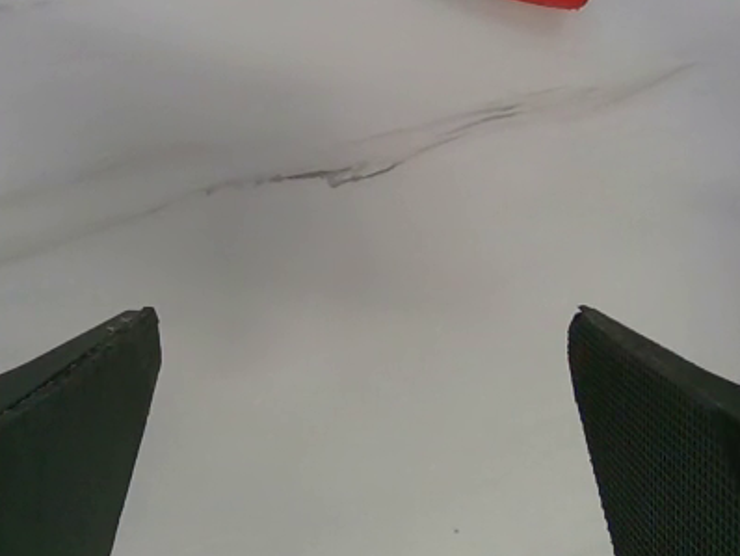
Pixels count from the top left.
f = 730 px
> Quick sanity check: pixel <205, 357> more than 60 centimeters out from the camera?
no
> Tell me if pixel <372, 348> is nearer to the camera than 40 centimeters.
yes
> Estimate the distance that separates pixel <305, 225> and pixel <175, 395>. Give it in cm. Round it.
8 centimeters
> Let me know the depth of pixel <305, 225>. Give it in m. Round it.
0.28 meters
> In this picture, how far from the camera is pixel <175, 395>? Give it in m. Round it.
0.26 meters
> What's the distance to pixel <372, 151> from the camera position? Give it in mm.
297 millimeters
